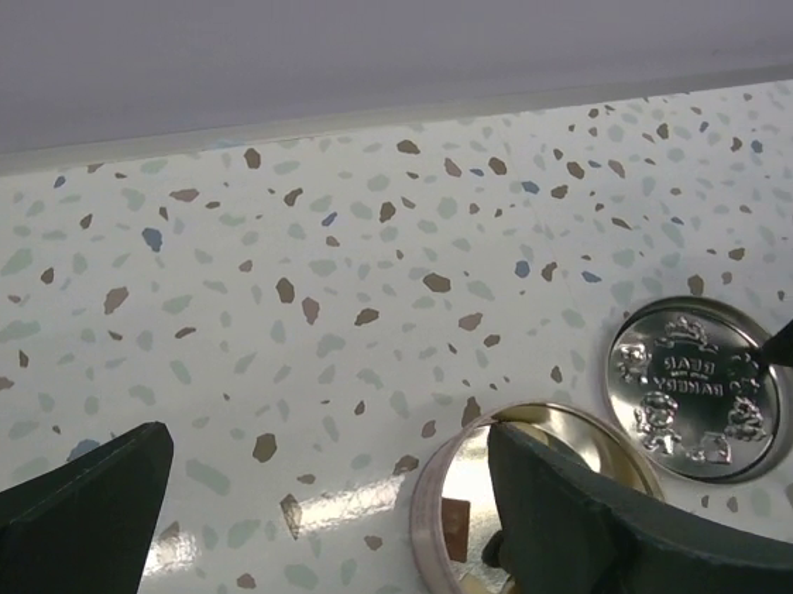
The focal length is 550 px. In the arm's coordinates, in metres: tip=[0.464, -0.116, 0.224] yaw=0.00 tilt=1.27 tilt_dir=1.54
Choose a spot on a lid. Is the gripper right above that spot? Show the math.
Lid: at (694, 401)
Going straight down, the gripper lands at: (304, 521)
Gap right in the picture ≈ 0.279 m
Gap up in the picture ≈ 0.085 m
Picture right, in the arm's axes = (cos(yaw), sin(yaw)) = (cos(0.00), sin(0.00)) = (1.000, 0.000)
Picture up, in the arm's axes = (-sin(yaw), cos(yaw)) = (0.000, 1.000)
Move = gap right * picture right + gap up * picture up = 0.279 * (1.000, 0.000) + 0.085 * (0.000, 1.000) = (0.279, 0.085) m
New position = tip + move = (0.464, -0.116) + (0.279, 0.085) = (0.743, -0.031) m
Distance to move = sqrt(0.279^2 + 0.085^2) = 0.292 m
Lined up (within 0.02 m)? 0.292 >= 0.02, so no
